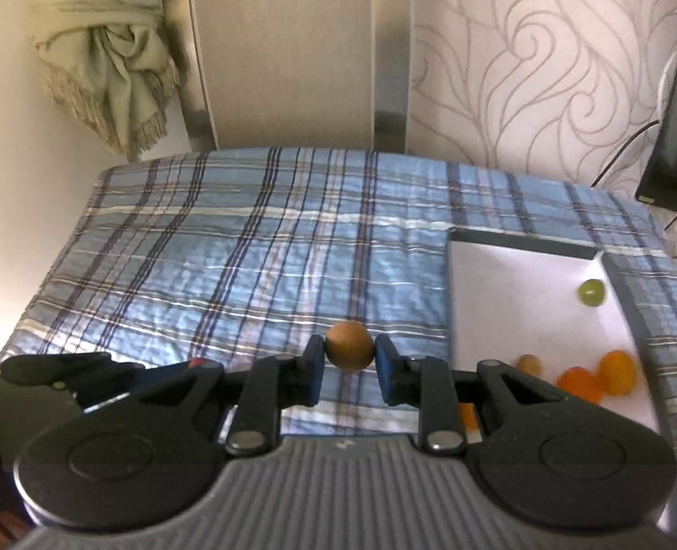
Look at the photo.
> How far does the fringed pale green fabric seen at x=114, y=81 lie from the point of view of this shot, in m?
0.365
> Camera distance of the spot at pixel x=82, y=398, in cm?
13.8
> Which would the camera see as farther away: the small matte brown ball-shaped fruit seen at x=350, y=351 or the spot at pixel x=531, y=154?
spot at pixel x=531, y=154
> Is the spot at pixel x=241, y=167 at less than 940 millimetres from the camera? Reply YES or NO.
YES
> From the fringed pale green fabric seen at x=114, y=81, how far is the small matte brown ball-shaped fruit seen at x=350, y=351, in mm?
527
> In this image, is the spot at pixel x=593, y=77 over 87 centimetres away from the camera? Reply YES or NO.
NO
